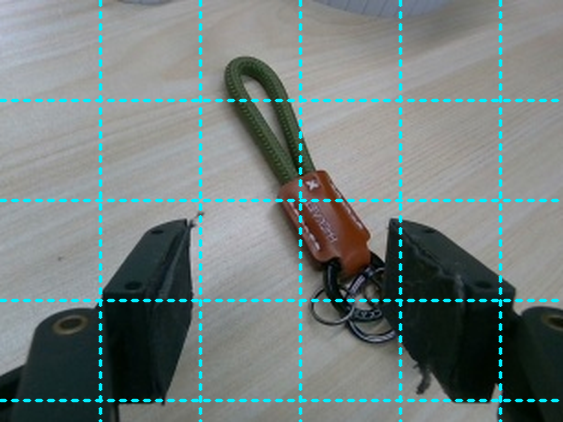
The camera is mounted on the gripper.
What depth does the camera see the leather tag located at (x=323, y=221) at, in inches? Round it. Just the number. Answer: 6
